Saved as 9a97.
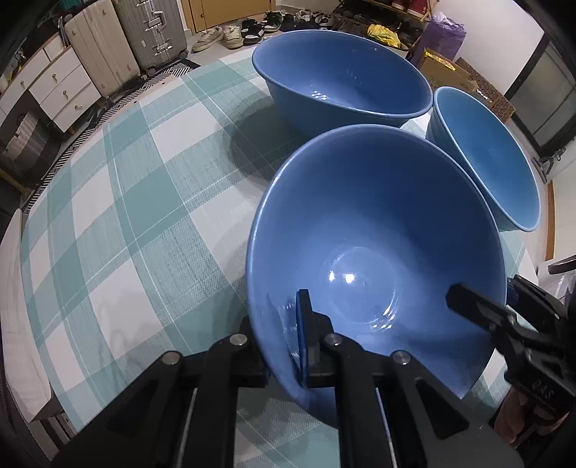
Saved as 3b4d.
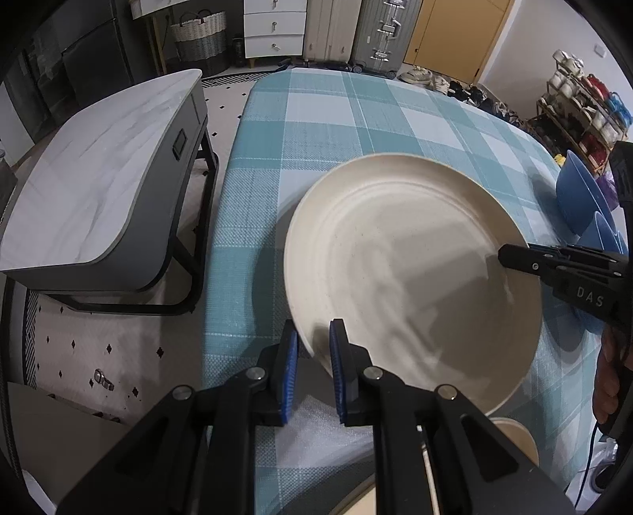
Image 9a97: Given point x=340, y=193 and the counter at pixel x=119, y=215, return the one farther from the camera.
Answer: the counter at pixel x=119, y=215
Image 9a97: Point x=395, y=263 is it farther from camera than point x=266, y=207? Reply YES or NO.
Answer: YES
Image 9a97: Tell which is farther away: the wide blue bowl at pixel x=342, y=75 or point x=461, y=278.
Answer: the wide blue bowl at pixel x=342, y=75
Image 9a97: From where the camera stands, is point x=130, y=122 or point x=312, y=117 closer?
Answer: point x=312, y=117
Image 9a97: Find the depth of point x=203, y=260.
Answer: 18.0 cm
